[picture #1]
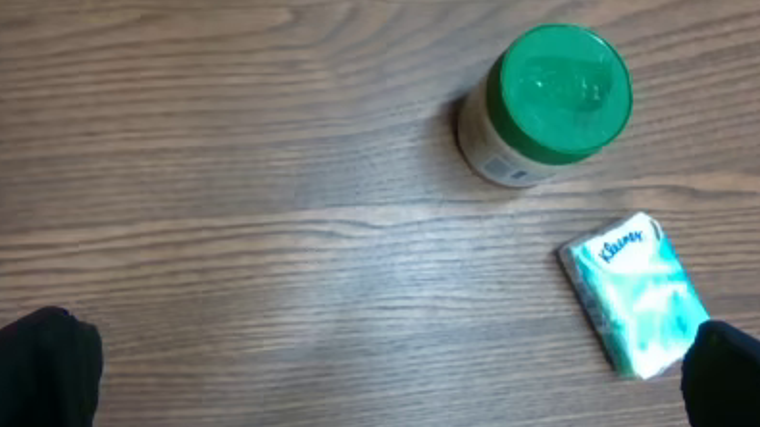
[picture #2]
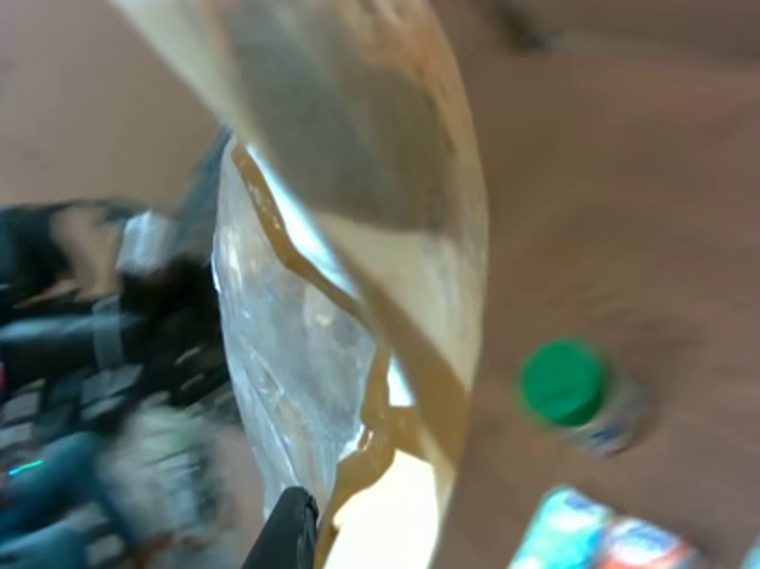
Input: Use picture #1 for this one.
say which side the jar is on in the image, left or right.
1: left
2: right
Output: 2
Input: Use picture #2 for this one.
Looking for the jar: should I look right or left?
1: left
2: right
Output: 2
